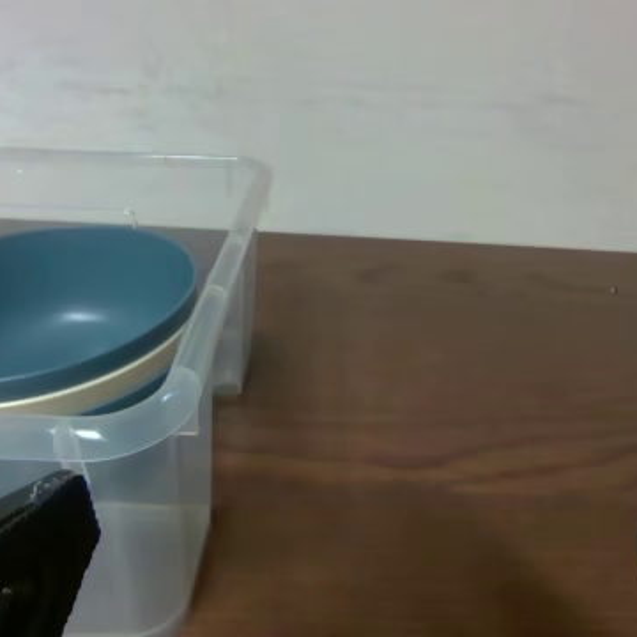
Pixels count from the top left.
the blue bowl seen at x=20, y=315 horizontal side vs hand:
left
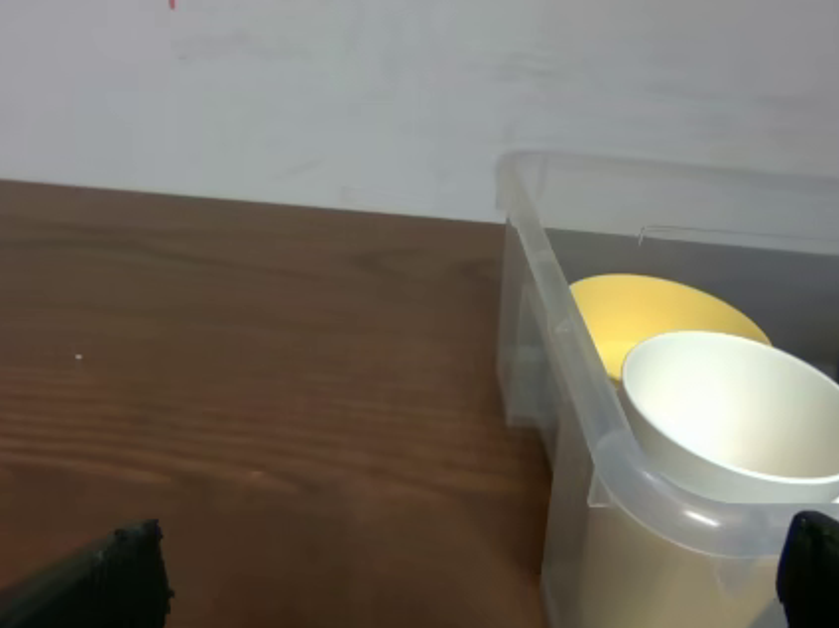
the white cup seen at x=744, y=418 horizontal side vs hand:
right
